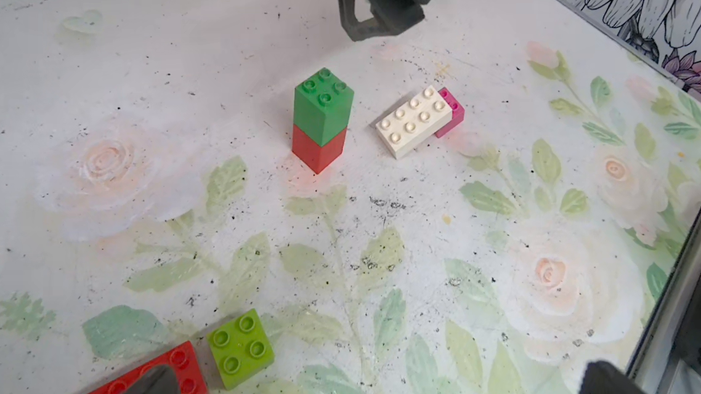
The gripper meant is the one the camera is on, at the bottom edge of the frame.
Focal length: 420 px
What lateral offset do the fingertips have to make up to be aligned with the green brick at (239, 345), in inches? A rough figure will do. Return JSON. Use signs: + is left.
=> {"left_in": 3}
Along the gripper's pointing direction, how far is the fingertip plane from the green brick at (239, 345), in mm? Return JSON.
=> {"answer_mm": 113}
